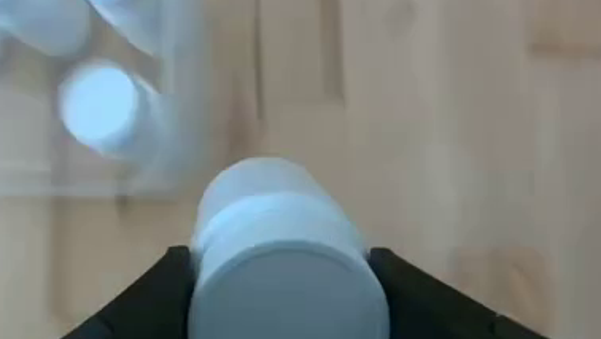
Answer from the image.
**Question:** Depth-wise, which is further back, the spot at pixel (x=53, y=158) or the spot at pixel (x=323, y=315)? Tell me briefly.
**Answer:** The spot at pixel (x=53, y=158) is deeper.

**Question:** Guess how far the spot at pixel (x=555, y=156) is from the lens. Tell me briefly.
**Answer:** Estimated at 26.1 cm.

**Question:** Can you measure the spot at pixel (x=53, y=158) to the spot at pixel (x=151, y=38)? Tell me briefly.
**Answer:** ~9.6 cm

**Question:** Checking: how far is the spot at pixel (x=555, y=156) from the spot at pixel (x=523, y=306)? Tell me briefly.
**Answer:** Around 7.2 cm, point to point.

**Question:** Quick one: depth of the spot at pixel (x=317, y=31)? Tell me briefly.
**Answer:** Roughly 28.6 cm.

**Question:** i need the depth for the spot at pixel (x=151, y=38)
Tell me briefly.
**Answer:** The depth is 26.9 cm.

